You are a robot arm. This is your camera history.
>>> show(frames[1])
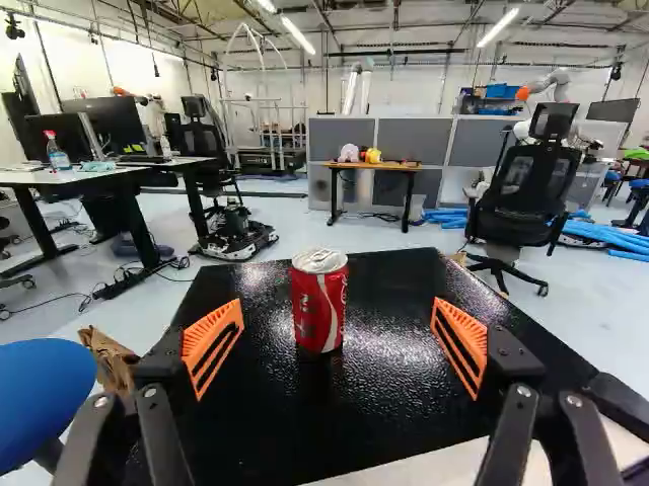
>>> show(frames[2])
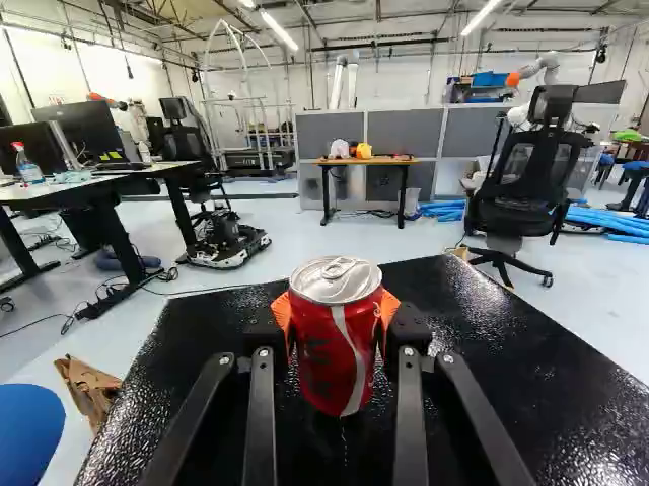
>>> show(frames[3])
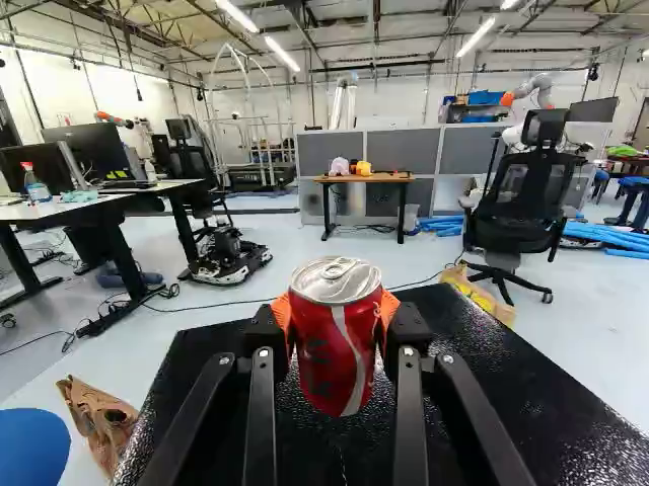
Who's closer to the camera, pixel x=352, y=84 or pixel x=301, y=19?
pixel x=352, y=84
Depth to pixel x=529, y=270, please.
2.11 m
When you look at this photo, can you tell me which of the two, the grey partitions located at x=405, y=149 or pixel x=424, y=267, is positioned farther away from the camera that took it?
the grey partitions located at x=405, y=149
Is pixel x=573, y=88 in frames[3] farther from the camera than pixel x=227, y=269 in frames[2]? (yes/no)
yes
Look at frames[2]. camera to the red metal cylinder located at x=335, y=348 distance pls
0.14 m
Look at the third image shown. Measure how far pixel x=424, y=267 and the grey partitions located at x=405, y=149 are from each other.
1.45 m
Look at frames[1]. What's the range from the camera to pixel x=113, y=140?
1.72 m
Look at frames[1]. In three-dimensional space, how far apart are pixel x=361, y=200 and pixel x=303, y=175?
3.12 m
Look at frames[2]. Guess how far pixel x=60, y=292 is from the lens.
1.81 m
